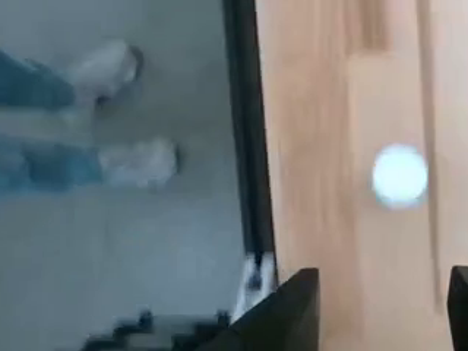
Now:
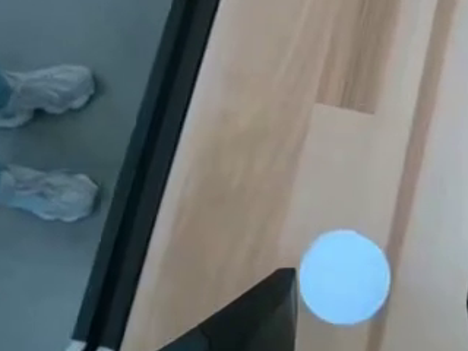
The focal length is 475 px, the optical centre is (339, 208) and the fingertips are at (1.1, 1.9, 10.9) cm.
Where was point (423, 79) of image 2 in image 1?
[418, 10]
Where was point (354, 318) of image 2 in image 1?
[413, 202]
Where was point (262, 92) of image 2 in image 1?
[308, 62]
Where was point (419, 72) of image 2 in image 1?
[413, 6]
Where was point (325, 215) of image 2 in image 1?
[377, 138]
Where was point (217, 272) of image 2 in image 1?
[320, 199]
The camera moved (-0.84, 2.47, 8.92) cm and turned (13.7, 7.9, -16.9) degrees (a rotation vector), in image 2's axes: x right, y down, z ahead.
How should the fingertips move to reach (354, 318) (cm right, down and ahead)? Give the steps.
Match in image 1: (413, 202)
Lens distortion: small
Corrected for the turn = (413, 202) rotated by (-13.7, -7.9, 16.9) degrees = (330, 328)
Parallax in x = 330 - 354 = -24 px
Pixels from centre = 330 - 339 = -9 px
Depth = (focal length × move right - pixels from centre × move ahead) / parallax = (475 × (-0.84) - (-9) × 8.92) / (-24) = (-399 - (-80.28)) / (-24) = -318.72 / (-24) = 13.3 cm
Right of the camera = (x - centre x) × depth / focal length = (354 - 339) × 13.3 / 475 = 0.4 cm
Down from the camera = (y - centre y) × depth / focal length = (318 - 208) × 13.3 / 475 = 3.1 cm
From the fingertips = (right, down, depth) - fingertips = (0.4, 3.1, 13.3) - (1.1, 1.9, 10.9) = (-0.7, 1.2, 2.4) cm
Is that point where the fingertips would close? no
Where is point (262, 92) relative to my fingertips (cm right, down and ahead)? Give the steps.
Match in image 1: (308, 62)
Lens distortion: small
Corrected for the turn = (308, 62) rotated by (-13.7, -7.9, 16.9) degrees = (271, 165)
Parallax in y = 165 - 92 = 73 px
Pixels from centre = 165 - 208 = -43 px
Depth = (focal length × move down - pixels from centre × move ahead) / parallax = (475 × 2.47 - (-43) × 8.92) / 73 = (1173.25 - (-383.56)) / 73 = 1556.81 / 73 = 21.3 cm
Right of the camera = (x - centre x) × depth / focal length = (262 - 339) × 21.3 / 475 = -3.5 cm
Down from the camera = (y - centre y) × depth / focal length = (92 - 208) × 21.3 / 475 = -5.2 cm
From the fingertips = (right, down, depth) - fingertips = (-3.5, -5.2, 21.3) - (1.1, 1.9, 10.9) = (-4.6, -7.1, 10.4) cm
Is that point where the fingertips would close? no
